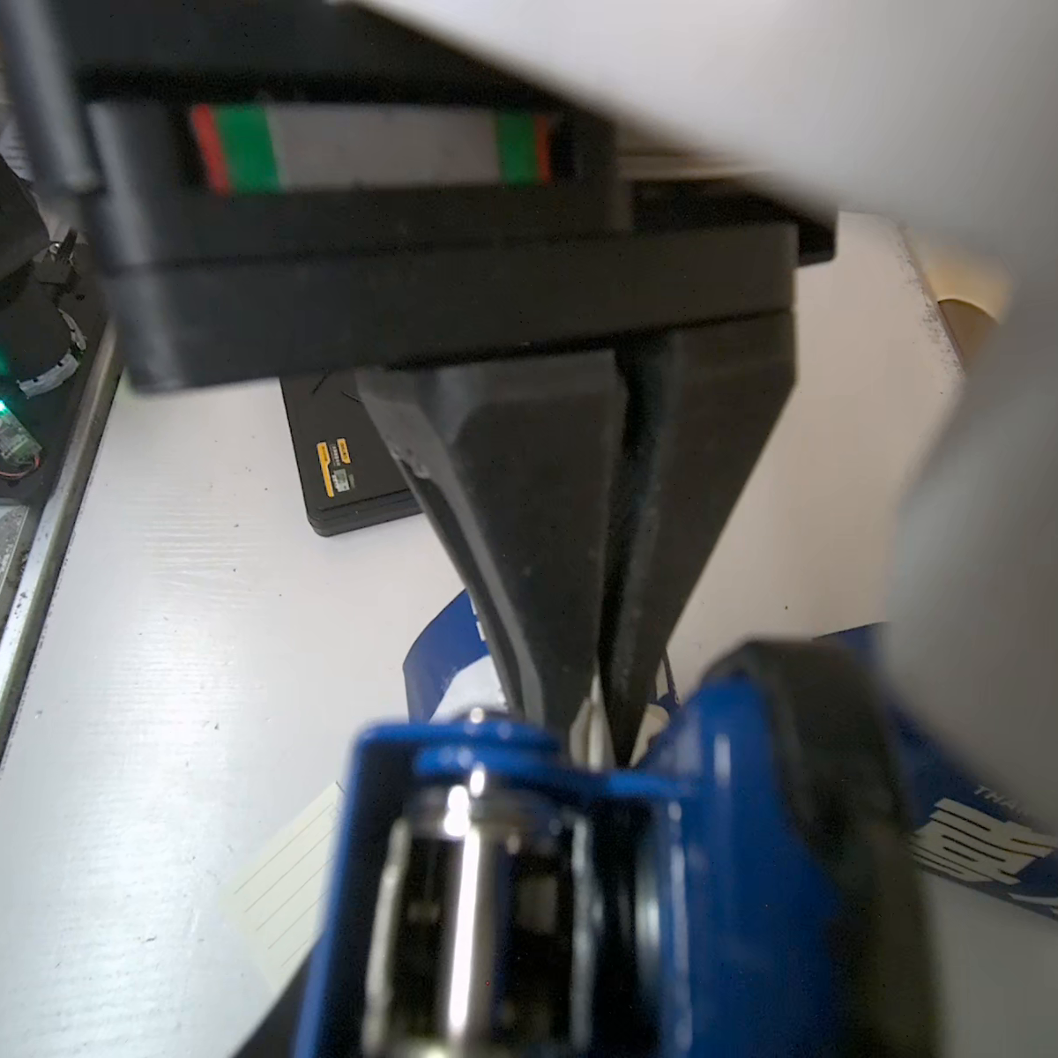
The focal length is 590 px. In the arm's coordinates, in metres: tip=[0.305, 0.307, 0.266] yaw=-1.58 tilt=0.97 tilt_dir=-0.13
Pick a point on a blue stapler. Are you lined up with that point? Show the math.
Blue stapler: pixel (588, 872)
Where the gripper would land if lowered vertically: (453, 859)
Gap right in the image: about -0.004 m
Gap up in the image: about -0.002 m
Image right, in the arm's axes = (cos(yaw), sin(yaw)) = (cos(-1.58), sin(-1.58)) = (-0.009, -1.000)
Image up, in the arm's axes = (-sin(yaw), cos(yaw)) = (1.000, -0.009)
Move = gap right * image right + gap up * image up = -0.004 * (-0.009, -1.000) + (-0.002) * (1.000, -0.009) = (-0.002, 0.004) m
Goal = tip + move = (0.305, 0.307) + (-0.002, 0.004) = (0.303, 0.311) m
Length of the move = sqrt((-0.002)^2 + 0.004^2) = 0.004 m
Lined up (within 0.02 m)? 0.004 < 0.02, so yes
